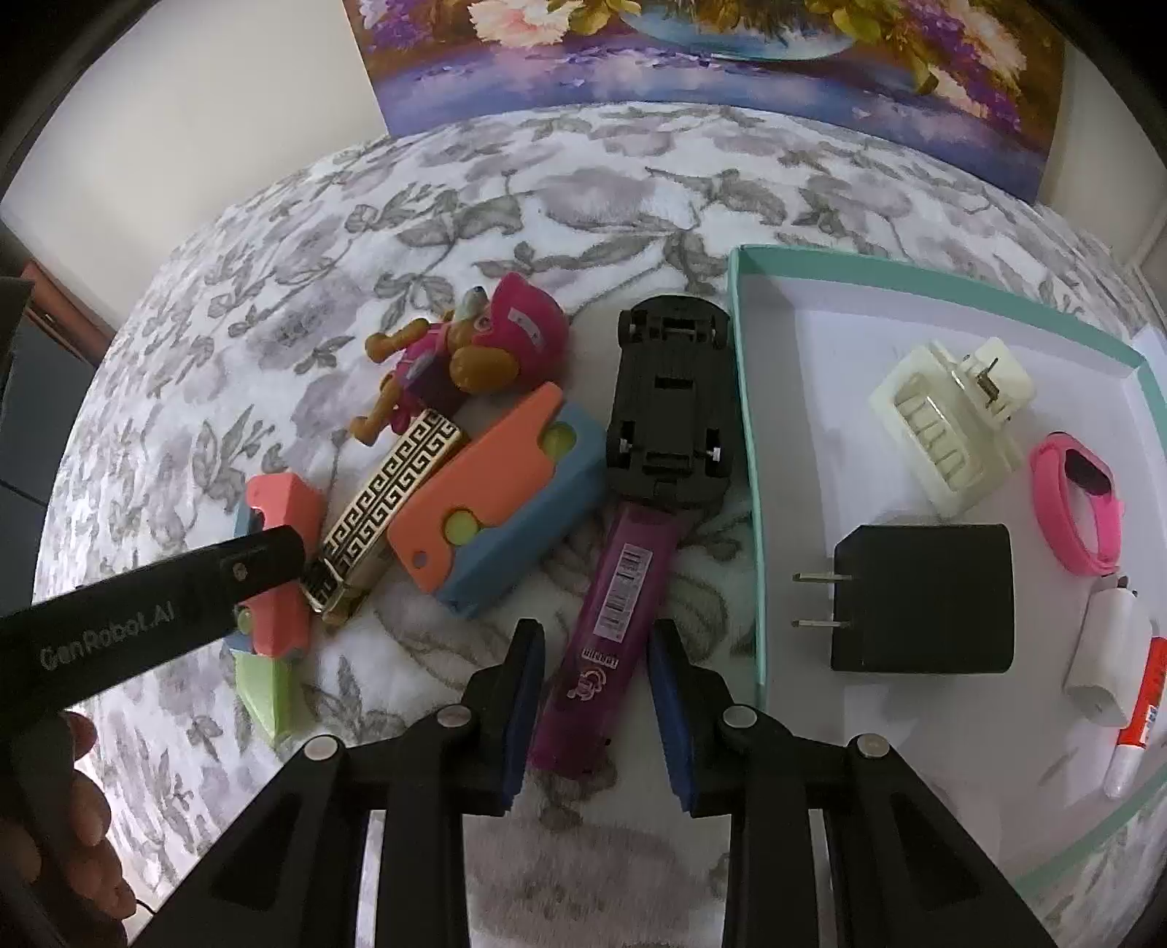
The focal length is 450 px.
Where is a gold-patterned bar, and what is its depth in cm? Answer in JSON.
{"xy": [394, 504], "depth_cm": 13.4}
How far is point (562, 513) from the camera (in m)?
0.125
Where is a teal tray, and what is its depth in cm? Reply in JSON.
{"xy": [745, 438], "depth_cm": 11.7}
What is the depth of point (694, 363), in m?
0.126
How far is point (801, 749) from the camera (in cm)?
7.0
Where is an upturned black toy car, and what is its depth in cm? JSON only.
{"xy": [672, 394], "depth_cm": 12.1}
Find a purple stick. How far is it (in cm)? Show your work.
Position in the image: (621, 606)
Edge pixels: (575, 629), (642, 655)
Size in the image = sqrt((642 - 575)**2 + (655 - 629)**2) = 72 px
Actual size ~ 1.9 cm
Distance = focal length * actual size / size in the image = 450 * 1.9 / 72 = 11.9 cm
